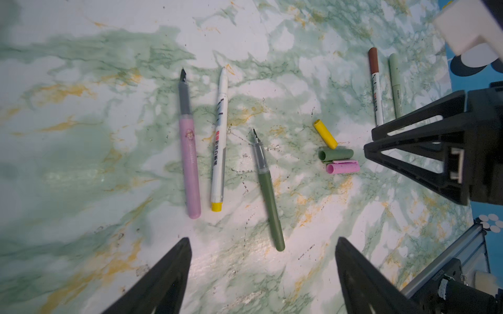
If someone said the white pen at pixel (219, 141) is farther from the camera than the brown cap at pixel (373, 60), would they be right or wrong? wrong
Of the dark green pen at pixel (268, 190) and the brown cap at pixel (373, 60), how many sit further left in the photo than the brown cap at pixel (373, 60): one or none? one
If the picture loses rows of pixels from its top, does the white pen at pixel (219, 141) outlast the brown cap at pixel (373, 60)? yes
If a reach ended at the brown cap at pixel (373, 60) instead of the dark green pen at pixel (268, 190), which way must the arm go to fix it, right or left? left
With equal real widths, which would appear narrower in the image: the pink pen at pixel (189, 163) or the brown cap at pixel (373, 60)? the brown cap
